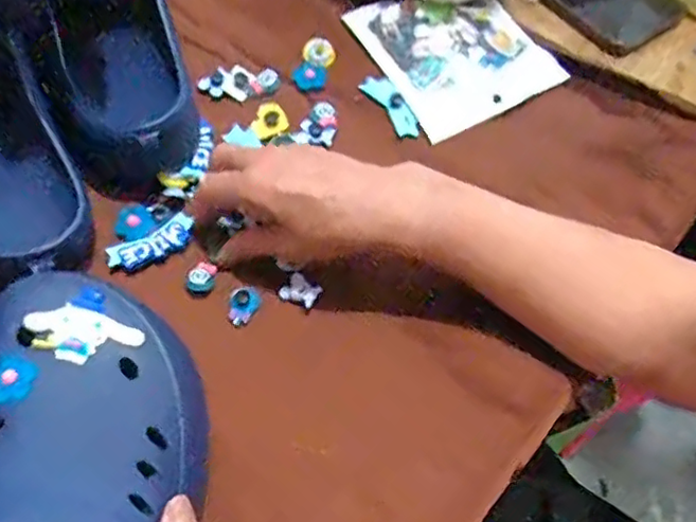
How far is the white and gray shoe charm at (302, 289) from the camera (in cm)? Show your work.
Opposite edges: (283, 284), (315, 305)
Real size ≈ 2.4 cm
Apparent size = sqrt((315 - 283)^2 + (305 - 284)^2) = 38 px
Focal length ≈ 650 px
Distance = focal length * real size / apparent size = 650 * 2.4 / 38 = 41.1 cm
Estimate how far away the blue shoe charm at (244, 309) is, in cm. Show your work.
Opposite edges: (244, 285), (244, 326)
Real size ≈ 2.6 cm
Apparent size = 326 - 285 = 41 px
Distance = focal length * real size / apparent size = 650 * 2.6 / 41 = 41.2 cm
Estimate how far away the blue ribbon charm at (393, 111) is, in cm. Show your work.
Opposite edges: (367, 77), (417, 137)
Real size ≈ 5.9 cm
Apparent size = sqrt((417 - 367)^2 + (137 - 77)^2) = 78 px
Distance = focal length * real size / apparent size = 650 * 5.9 / 78 = 49.2 cm
